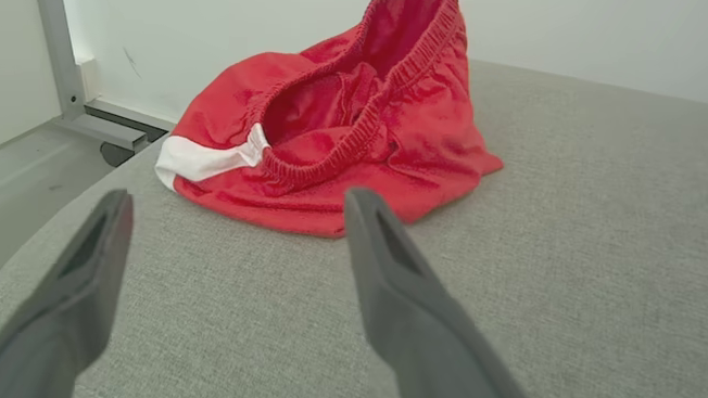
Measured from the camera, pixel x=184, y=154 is 325mm away.
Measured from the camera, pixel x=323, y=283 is 278mm away.
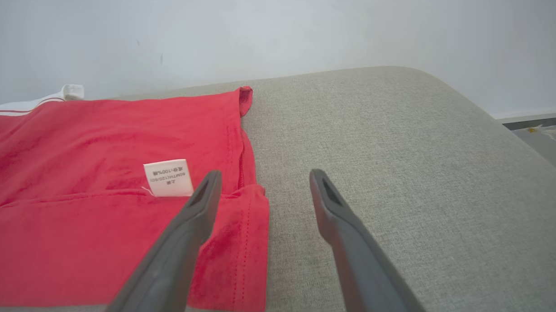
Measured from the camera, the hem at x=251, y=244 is 143mm away.
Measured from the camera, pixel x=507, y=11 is 478mm away.
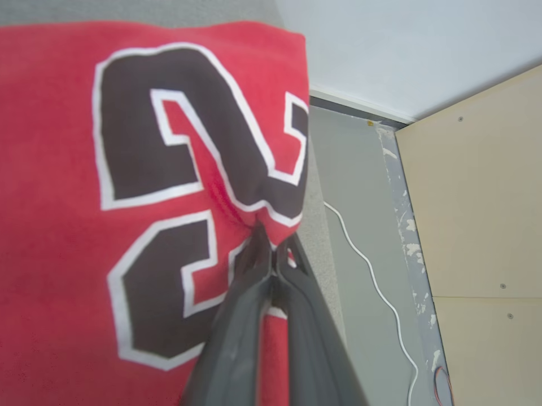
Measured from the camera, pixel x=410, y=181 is 962mm away.
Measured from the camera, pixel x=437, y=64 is 664mm away.
